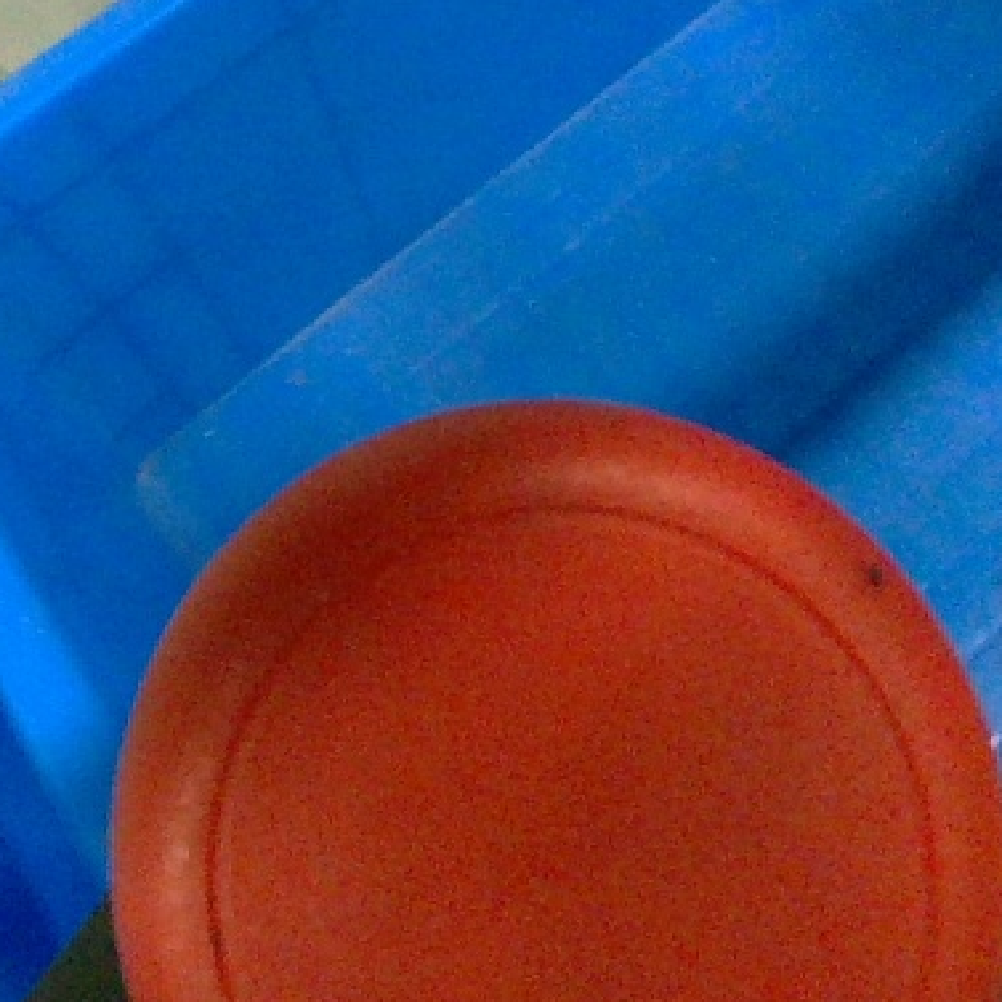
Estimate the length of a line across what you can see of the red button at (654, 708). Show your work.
Real size: about 5.8 cm
Endpoints: (136, 708), (982, 708)
Size in the image = 982 - 136 = 846 px
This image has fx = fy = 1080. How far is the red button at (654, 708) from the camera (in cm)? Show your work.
Distance = focal length * real size / size in the image = 1080 * 5.8 / 846 = 7.4 cm
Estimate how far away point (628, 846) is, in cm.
6.9
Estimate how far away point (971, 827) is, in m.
0.069
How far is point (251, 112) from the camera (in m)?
0.306
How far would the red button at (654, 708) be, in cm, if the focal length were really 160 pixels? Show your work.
Distance = focal length * real size / size in the image = 160 * 5.8 / 846 = 1.1 cm
